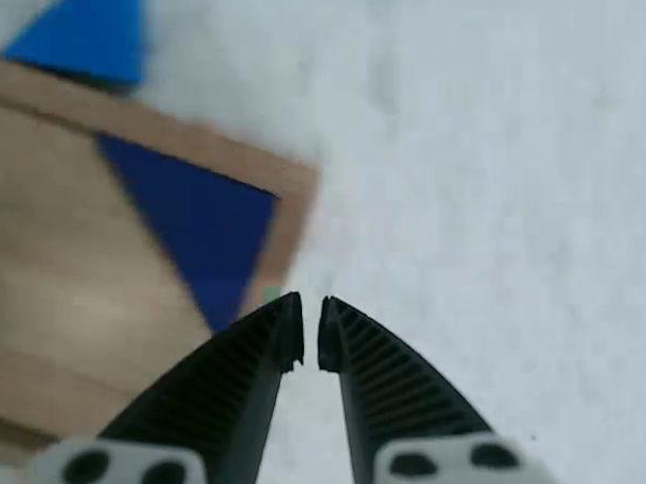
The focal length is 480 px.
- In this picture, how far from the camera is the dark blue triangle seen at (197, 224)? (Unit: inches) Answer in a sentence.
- The dark blue triangle seen at (197, 224) lies at roughly 5.2in from the camera.
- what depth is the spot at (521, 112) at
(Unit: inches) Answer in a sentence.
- Measured from the camera, the spot at (521, 112) is 5.4in away.
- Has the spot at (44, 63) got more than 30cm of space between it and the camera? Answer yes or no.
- No.
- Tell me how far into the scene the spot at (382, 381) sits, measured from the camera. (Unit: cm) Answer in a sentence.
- Looking through the camera, the spot at (382, 381) is about 9.8cm away.
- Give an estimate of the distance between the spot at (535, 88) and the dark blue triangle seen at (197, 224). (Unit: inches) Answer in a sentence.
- The actual distance between the spot at (535, 88) and the dark blue triangle seen at (197, 224) is close to 4.0in.
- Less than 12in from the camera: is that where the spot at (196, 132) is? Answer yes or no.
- Yes.
